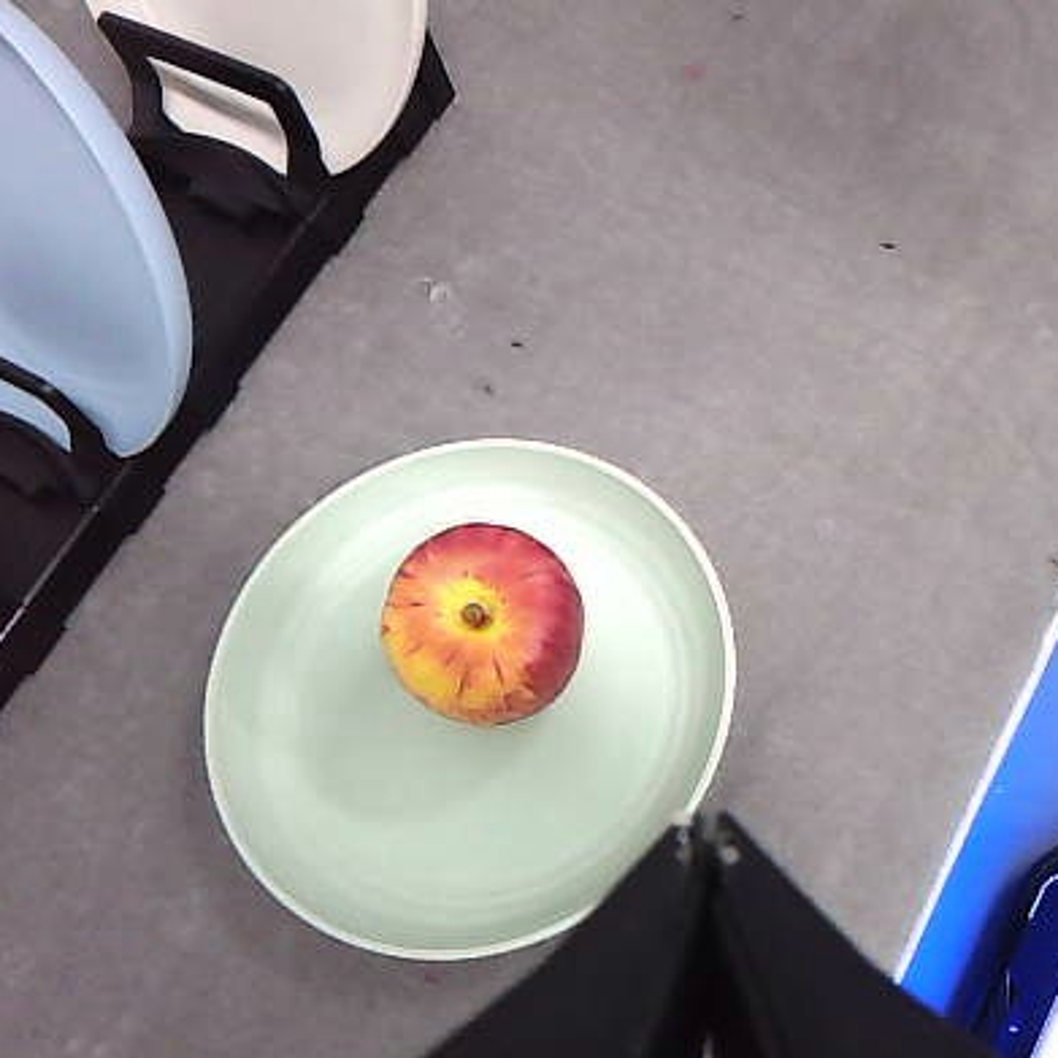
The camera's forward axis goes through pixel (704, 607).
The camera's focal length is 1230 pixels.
Provide the 3D position vector of the apple in the camera's frame, axes x forward, y left, z up, in cm. -> (43.6, 7.9, 0.1)
